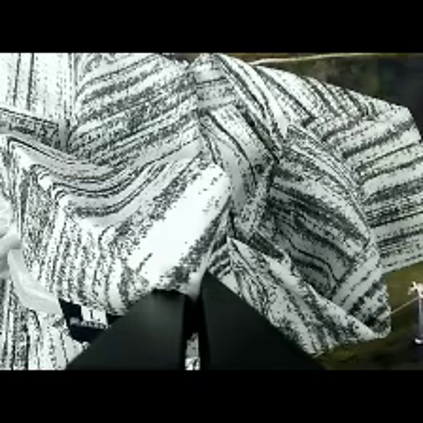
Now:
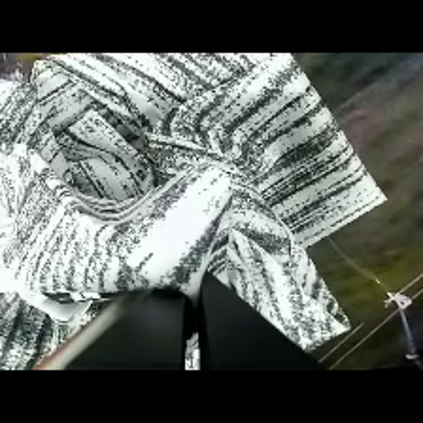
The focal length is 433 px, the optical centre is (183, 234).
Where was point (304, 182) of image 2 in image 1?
[391, 218]
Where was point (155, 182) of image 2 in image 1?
[272, 178]
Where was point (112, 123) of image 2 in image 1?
[248, 121]
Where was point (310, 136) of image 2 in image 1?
[410, 180]
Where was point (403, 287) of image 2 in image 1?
out of view
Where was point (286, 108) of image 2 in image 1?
[396, 151]
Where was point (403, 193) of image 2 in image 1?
out of view
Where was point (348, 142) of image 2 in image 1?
out of view
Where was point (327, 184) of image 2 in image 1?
[412, 223]
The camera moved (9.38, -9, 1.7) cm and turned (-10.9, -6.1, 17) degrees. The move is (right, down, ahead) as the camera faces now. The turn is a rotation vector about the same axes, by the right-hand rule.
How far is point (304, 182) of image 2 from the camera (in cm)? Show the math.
Match in image 1: (391, 218)
Lens distortion: small
With the camera's turn undone = (391, 218) rotated by (10.9, 6.1, -17) degrees = (432, 57)
Disparity in x = 432 - 304 = 128 px
Pixels from centre = 432 - 183 = 249 px
Depth = (focal length × move right - pixels from centre × move ahead) / disparity = (433 × 9.38 - 249 × 1.7) / 128 = (4061.54 - 423.3) / 128 = 3638.24 / 128 = 28.4 cm
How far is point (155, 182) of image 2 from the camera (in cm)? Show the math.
Match in image 1: (272, 178)
Lens distortion: small
With the camera's turn undone = (272, 178) rotated by (10.9, 6.1, -17) degrees = (292, 56)
Disparity in x = 292 - 155 = 137 px
Pixels from centre = 292 - 183 = 109 px
Depth = (focal length × move right - pixels from centre × move ahead) / disparity = (433 × 9.38 - 109 × 1.7) / 137 = (4061.54 - 185.3) / 137 = 3876.24 / 137 = 28.3 cm
